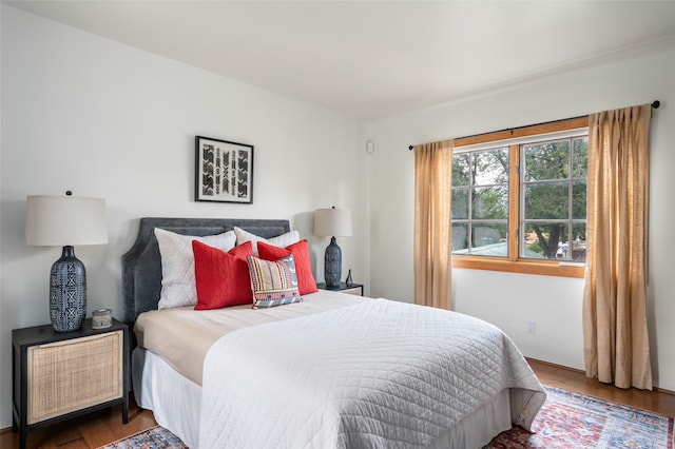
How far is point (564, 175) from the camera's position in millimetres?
3299

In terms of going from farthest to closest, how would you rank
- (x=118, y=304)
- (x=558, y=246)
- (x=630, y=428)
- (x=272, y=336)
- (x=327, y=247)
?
(x=327, y=247) > (x=558, y=246) > (x=118, y=304) > (x=630, y=428) > (x=272, y=336)

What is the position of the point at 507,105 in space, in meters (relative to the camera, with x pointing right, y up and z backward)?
(1.59, 1.10, -3.53)

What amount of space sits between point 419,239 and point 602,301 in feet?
5.55

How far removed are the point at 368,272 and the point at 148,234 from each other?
8.72 ft

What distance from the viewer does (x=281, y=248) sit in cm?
312

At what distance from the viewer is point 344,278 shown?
4461mm

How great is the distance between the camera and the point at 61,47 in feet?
8.06

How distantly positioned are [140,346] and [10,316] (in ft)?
2.44

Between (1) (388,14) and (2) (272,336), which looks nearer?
(2) (272,336)

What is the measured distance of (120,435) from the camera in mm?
2195

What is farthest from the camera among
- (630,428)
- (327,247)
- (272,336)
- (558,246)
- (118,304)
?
(327,247)

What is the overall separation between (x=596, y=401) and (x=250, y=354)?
96.9 inches

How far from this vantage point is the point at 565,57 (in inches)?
114

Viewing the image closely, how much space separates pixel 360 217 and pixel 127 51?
113 inches

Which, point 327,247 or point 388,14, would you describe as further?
point 327,247

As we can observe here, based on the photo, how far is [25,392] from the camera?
6.43 feet

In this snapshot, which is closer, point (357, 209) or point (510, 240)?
point (510, 240)

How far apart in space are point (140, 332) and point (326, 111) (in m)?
2.91

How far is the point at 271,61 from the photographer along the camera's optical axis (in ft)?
9.89

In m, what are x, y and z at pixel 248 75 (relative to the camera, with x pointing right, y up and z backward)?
(-0.78, 1.30, -3.30)

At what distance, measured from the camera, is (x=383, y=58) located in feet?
9.66

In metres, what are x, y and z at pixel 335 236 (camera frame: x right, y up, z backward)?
(-0.02, -0.13, -4.07)
